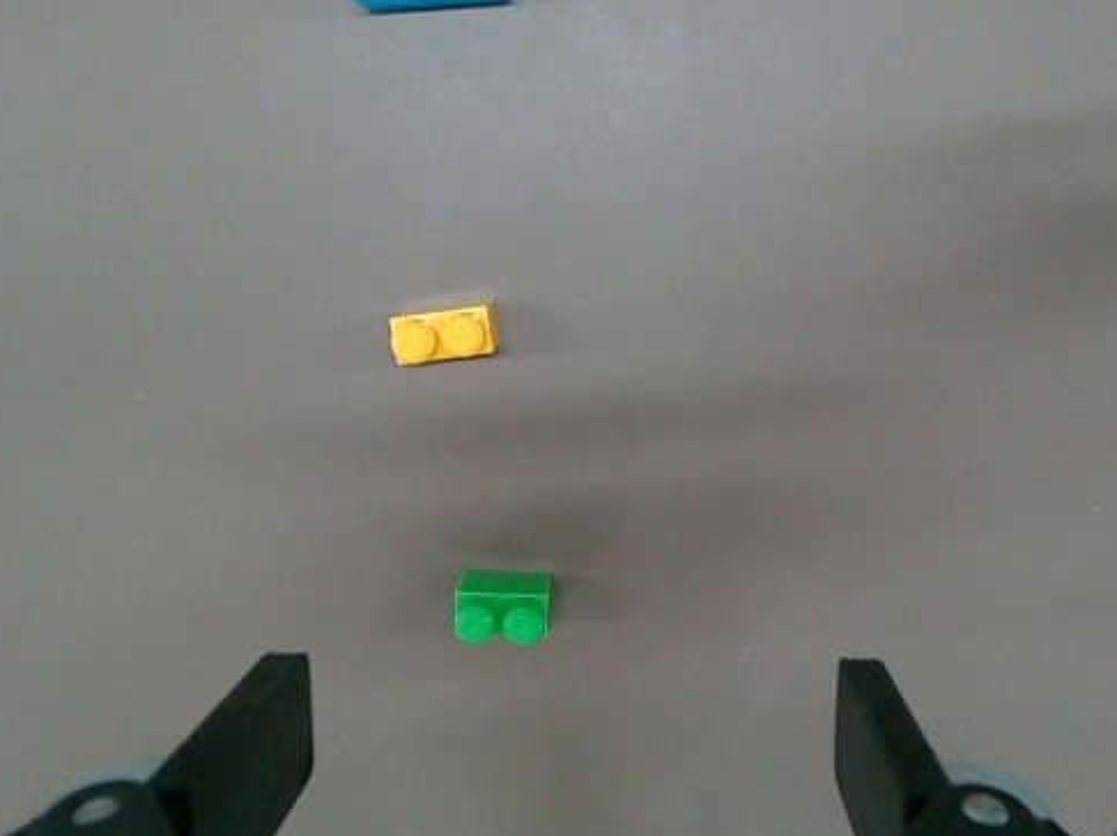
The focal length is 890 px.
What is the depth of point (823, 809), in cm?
67.9
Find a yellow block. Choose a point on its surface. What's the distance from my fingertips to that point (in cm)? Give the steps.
Where the fingertips would meet: at (578, 677), depth ≈ 16.4 cm
Yellow block: at (460, 331), depth ≈ 56.2 cm
Forward = object depth - fingertip depth = 56.2 - 16.4 = 39.8 cm
Right of the fingertips ≈ -9.9 cm
Down from the fingertips ≈ -6.8 cm
Total distance = sqrt(forward^2 + right^2 + down^2) = sqrt(39.8^2 + (-9.9)^2 + (-6.8)^2) = 41.6 cm
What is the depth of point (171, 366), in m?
0.599
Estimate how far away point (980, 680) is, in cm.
67.0
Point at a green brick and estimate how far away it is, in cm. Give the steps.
Location: (506, 605)
Edge pixels: (455, 605), (547, 609)
Apparent span = sqrt((547 - 455)^2 + (609 - 605)^2) = 92 px
Actual span ≈ 6.1 cm
Depth = focal length * actual span / apparent span = 890 * 6.1 / 92 = 59.0 cm
